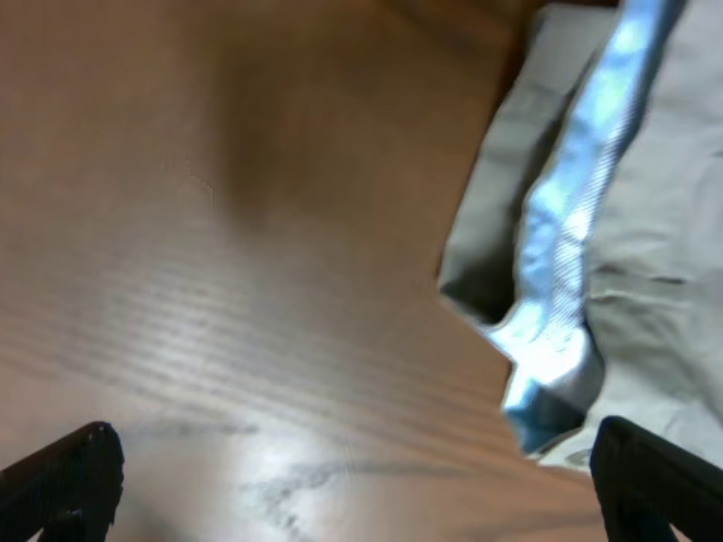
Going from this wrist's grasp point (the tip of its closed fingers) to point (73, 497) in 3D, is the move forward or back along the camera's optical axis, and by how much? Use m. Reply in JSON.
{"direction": "back", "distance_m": 0.018}

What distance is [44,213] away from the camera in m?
0.19

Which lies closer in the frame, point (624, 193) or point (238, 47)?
point (238, 47)

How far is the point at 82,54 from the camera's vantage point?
18.0cm

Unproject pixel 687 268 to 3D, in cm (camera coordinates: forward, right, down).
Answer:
(23.9, 15.7, -0.1)

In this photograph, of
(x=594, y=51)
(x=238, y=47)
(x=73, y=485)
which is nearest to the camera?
(x=73, y=485)

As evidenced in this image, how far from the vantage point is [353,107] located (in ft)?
0.66

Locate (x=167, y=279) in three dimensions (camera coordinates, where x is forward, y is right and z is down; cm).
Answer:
(20.3, -8.1, 0.3)

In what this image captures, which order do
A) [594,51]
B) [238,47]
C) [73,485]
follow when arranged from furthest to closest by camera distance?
[594,51], [238,47], [73,485]

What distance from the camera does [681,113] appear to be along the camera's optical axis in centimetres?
22.3

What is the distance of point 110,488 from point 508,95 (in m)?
0.20

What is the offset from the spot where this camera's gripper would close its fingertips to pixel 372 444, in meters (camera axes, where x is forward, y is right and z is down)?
(0.138, 0.009, 0.049)

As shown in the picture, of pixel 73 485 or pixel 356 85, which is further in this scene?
pixel 356 85

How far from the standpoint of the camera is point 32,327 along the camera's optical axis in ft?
0.65

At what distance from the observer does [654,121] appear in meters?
0.22

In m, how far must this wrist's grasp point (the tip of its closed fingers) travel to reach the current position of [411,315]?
0.13

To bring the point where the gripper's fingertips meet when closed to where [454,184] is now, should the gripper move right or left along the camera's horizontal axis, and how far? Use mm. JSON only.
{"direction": "right", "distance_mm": 44}

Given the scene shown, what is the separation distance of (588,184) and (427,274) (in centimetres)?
7.6

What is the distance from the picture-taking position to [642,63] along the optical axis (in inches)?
7.78

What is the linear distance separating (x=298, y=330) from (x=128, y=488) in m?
0.11

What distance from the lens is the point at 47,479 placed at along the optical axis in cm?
7.1

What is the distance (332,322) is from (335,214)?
0.05 m

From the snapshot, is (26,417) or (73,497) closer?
(73,497)

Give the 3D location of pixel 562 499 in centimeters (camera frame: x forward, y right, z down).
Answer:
(25.6, 10.5, 11.9)

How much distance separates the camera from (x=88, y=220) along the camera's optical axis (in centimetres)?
19.3

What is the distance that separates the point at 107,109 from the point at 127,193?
33 millimetres
